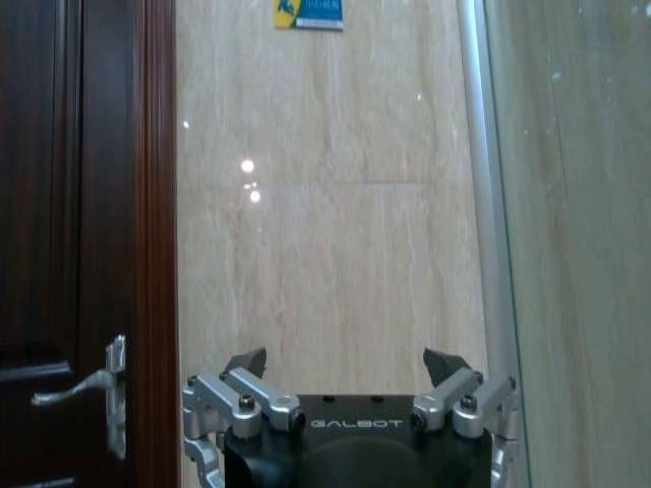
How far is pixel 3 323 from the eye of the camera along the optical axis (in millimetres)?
560
